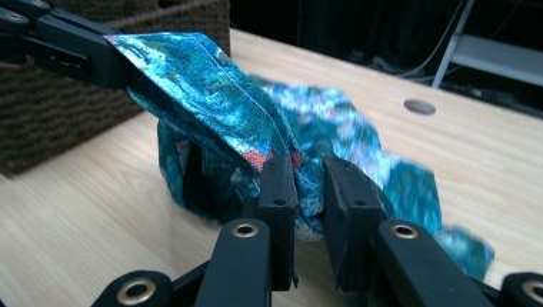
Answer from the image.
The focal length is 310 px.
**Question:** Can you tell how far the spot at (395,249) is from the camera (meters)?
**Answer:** 0.062m, roughly.

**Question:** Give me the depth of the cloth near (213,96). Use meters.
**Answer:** That's 0.146m.

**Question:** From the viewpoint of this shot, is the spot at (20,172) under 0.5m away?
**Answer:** Yes

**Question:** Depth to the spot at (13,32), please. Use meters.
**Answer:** About 0.137m.

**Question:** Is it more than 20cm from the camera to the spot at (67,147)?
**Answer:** Yes

